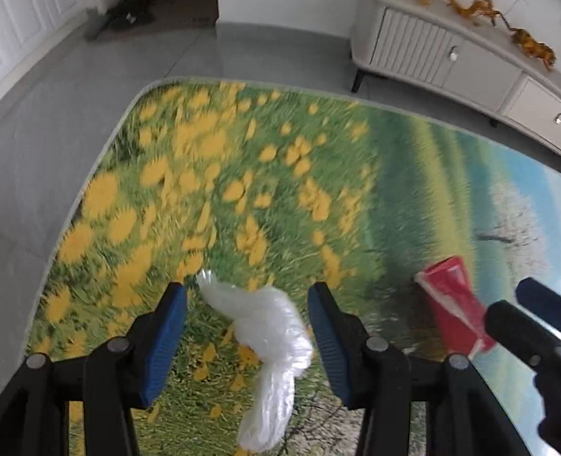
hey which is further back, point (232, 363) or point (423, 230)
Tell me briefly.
Point (423, 230).
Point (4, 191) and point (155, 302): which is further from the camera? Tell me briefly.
Farther: point (4, 191)
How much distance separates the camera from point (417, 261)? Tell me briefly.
It's about 7 inches away.
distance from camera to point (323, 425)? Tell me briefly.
5 inches from the camera.
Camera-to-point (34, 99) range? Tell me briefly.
It's about 35 inches away.
